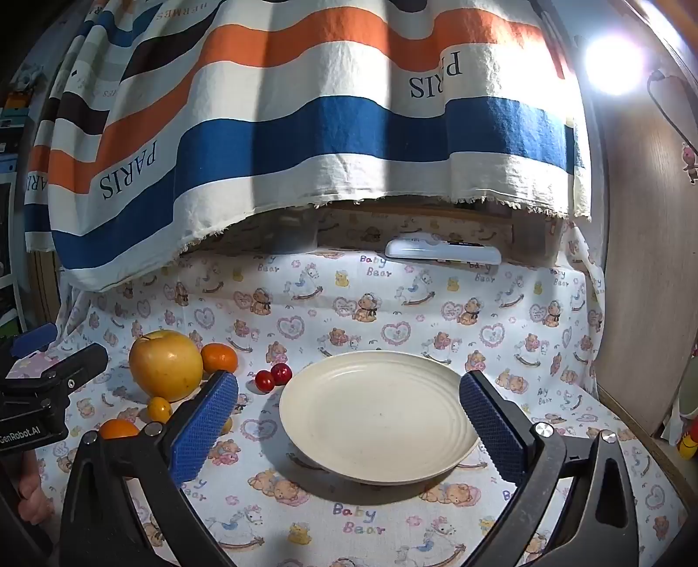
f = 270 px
Checking: how far is point column 490, row 340 from my camera right now, in inches? Round it.
=> 12
Could you figure out which of point column 319, row 149 and point column 313, row 245 is farther away?
=> point column 313, row 245
what depth is point column 432, row 388 at
Answer in inches. Round it.
=> 11
Which of point column 516, row 339 and point column 439, row 488 is at the front, depth-wise?
=> point column 439, row 488
Need depth of point column 501, row 134 from the camera. Answer in inches. Round it.
=> 8
how far is it point column 313, row 245 to point column 319, row 149
Answer in inches. Round it.
=> 5
Find the distance between point column 501, row 134 and point column 490, row 340. Answer in inches. Round it.
=> 10
